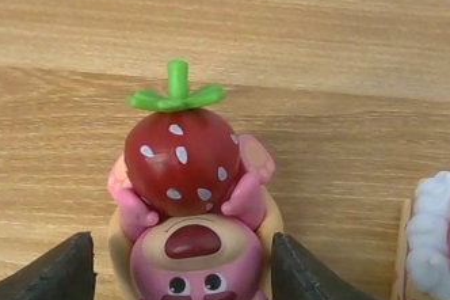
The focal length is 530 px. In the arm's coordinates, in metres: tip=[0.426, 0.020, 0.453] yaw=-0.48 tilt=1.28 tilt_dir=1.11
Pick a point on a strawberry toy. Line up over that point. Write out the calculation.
Strawberry toy: pixel (182, 152)
Where the gripper would land: (181, 247)
Gap right in the image ≈ 0.004 m
Gap up in the image ≈ 0.017 m
Image right, in the arm's axes = (cos(yaw), sin(yaw)) = (cos(-0.48), sin(-0.48)) = (0.887, -0.462)
Image up, in the arm's axes = (-sin(yaw), cos(yaw)) = (0.462, 0.887)
Move = gap right × image right + gap up × image up = 0.004 × (0.887, -0.462) + 0.017 × (0.462, 0.887) = (0.011, 0.013) m
Goal = tip + move = (0.426, 0.020) + (0.011, 0.013) = (0.437, 0.033) m
Length of the move = √(0.011² + 0.013²) = 0.017 m
Lined up already (within 0.02 m)? 0.017 < 0.02, so yes
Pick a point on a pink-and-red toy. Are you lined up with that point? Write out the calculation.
Pink-and-red toy: pixel (197, 220)
Where the gripper would land: (181, 247)
Gap right in the image ≈ 0.006 m
Gap up in the image ≈ 0.004 m
Image right, in the arm's axes = (cos(yaw), sin(yaw)) = (cos(-0.48), sin(-0.48)) = (0.887, -0.462)
Image up, in the arm's axes = (-sin(yaw), cos(yaw)) = (0.462, 0.887)
Move = gap right × image right + gap up × image up = 0.006 × (0.887, -0.462) + 0.004 × (0.462, 0.887) = (0.007, 0.001) m
Goal = tip + move = (0.426, 0.020) + (0.007, 0.001) = (0.433, 0.021) m
Length of the move = √(0.007² + 0.001²) = 0.007 m
Lined up (within 0.02 m)? 0.007 < 0.02, so yes
